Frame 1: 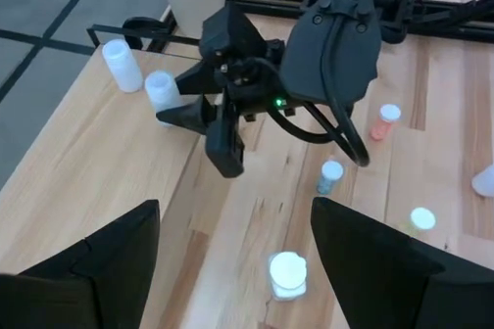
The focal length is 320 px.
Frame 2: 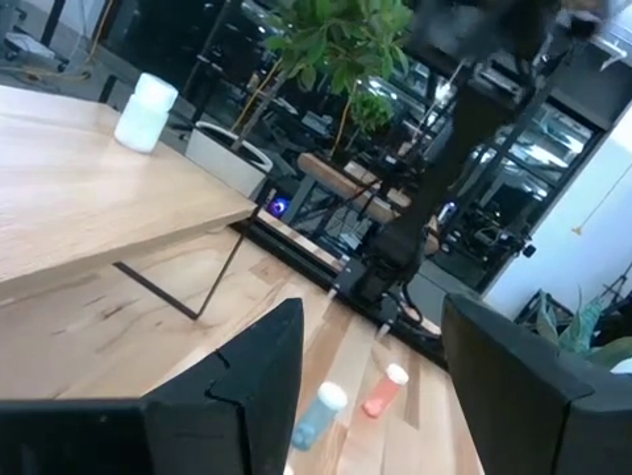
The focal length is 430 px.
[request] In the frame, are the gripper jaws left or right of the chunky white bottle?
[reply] right
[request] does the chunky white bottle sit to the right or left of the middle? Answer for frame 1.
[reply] left
